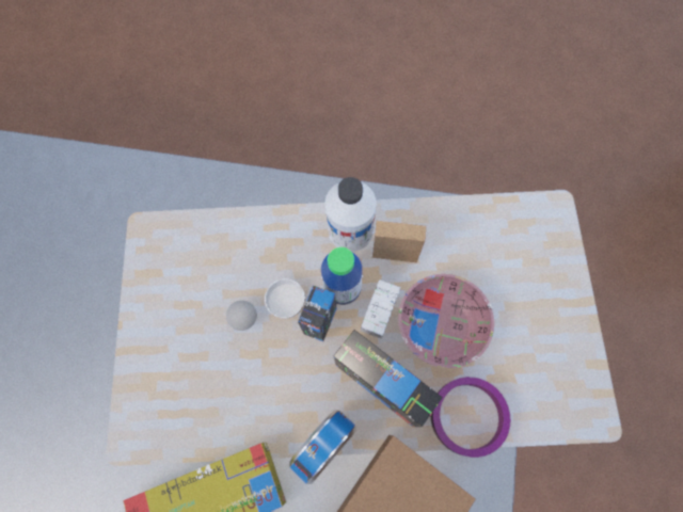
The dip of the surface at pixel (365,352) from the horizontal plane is 0 degrees.
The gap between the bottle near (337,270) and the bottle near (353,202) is 2.6 cm.
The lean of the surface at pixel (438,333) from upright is 90 degrees.
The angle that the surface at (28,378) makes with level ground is 0 degrees.
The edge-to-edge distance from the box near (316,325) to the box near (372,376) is 3.1 cm.
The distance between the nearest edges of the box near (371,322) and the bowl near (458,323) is 0.9 cm.
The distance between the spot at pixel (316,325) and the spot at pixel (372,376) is 8.7 cm.
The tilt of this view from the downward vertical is 19 degrees.
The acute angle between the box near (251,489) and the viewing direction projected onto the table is 72 degrees.
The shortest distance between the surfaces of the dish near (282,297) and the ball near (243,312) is 1.4 cm.
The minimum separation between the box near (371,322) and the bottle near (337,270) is 1.9 cm.
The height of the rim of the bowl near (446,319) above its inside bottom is 3.2 cm.
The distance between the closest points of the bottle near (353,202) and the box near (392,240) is 0.6 cm.
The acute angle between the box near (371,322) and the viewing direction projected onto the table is 25 degrees.
